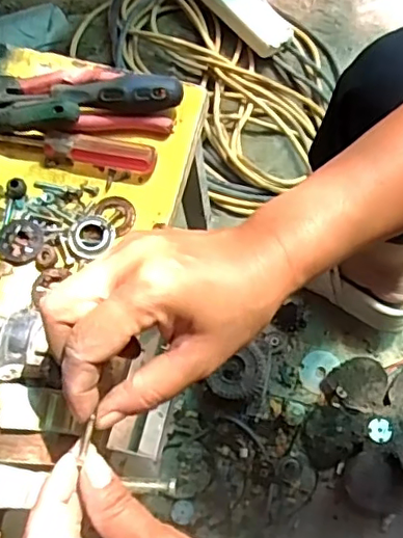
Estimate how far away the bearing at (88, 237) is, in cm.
45.4
